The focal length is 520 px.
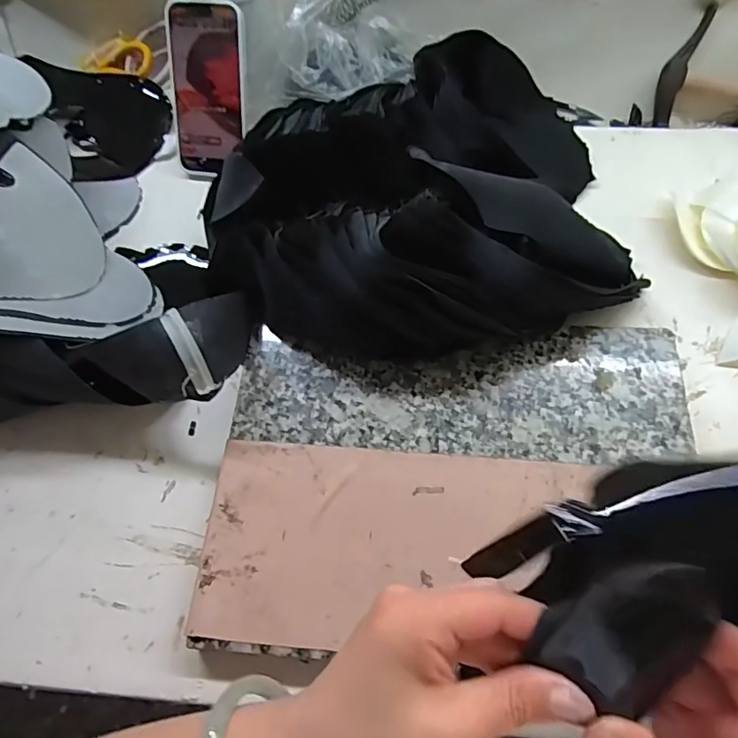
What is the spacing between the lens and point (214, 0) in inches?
20.84

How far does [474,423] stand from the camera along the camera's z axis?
42.4 centimetres

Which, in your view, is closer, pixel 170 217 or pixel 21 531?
pixel 21 531

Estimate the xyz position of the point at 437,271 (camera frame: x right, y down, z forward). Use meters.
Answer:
(0.053, -0.074, 0.394)

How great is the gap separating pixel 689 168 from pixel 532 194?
23.6 centimetres

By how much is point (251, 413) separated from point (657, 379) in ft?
1.137

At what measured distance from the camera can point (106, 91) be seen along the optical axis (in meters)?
0.637

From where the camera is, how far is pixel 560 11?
1.970ft

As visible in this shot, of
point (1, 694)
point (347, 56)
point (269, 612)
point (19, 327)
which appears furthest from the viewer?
point (1, 694)

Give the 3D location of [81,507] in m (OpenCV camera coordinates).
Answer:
(-0.245, 0.119, 0.446)

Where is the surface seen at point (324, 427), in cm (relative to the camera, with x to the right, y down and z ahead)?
(-3.7, 5.0, 43.2)

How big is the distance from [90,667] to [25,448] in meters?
0.198

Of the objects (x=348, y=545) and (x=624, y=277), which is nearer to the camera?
(x=348, y=545)

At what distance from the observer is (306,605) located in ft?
1.212

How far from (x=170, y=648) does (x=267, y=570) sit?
0.094m

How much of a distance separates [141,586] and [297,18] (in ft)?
1.769

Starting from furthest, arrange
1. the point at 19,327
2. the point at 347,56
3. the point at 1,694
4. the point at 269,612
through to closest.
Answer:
the point at 1,694
the point at 347,56
the point at 19,327
the point at 269,612

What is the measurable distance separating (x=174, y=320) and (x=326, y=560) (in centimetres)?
21.2

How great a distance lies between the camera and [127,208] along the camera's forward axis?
1.945 feet

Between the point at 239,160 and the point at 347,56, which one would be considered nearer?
the point at 239,160

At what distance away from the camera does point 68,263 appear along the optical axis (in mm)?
463

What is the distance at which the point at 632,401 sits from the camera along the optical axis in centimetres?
42.3

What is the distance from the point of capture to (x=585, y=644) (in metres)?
0.219
